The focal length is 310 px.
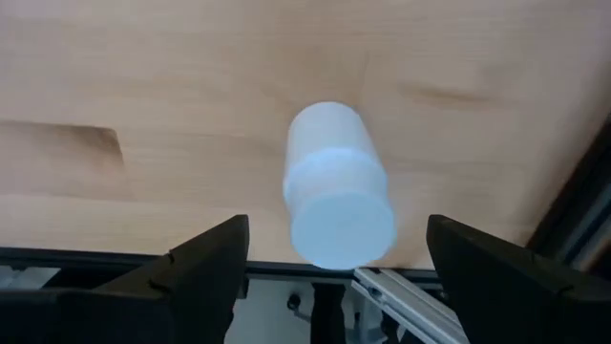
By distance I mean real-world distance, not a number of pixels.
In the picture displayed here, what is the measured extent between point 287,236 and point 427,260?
102 millimetres

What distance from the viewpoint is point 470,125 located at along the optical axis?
0.161 m

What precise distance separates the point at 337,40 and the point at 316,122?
1.50 inches

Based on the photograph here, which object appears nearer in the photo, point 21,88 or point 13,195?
point 21,88

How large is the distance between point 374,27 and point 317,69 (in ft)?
0.101

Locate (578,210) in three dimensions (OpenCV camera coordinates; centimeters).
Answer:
(16.0, 2.2, 18.0)

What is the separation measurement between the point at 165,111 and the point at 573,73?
19.9 cm

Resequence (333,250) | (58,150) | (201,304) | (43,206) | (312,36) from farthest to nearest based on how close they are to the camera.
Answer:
(43,206) → (58,150) → (312,36) → (333,250) → (201,304)

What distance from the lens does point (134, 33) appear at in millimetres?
134

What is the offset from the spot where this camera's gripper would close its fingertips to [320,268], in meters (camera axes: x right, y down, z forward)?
(-0.001, 0.049, 0.108)

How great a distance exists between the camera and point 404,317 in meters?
0.203

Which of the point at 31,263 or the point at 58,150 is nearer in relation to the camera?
the point at 58,150

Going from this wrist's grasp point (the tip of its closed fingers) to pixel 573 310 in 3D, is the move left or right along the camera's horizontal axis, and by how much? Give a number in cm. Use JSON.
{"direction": "right", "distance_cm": 3.6}

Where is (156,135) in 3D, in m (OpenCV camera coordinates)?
(-0.080, -0.020, 0.162)

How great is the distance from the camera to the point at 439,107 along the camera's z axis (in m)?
0.155

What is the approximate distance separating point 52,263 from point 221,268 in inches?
7.88

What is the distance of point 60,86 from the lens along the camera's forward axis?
146 millimetres

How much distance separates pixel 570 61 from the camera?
0.143m

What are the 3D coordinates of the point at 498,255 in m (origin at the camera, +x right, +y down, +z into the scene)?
(0.045, 0.019, 0.072)

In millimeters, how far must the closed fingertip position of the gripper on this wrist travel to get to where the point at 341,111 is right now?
60

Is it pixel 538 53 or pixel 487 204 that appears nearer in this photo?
pixel 538 53

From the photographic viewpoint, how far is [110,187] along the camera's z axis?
0.180 metres

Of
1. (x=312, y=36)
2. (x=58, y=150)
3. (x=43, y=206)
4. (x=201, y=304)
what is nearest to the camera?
(x=201, y=304)

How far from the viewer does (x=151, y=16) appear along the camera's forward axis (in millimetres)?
130

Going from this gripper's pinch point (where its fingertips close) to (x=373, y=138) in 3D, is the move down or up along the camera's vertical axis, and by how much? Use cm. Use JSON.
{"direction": "up", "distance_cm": 3.7}

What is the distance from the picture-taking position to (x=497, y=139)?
0.166m

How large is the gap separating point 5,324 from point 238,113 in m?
0.130
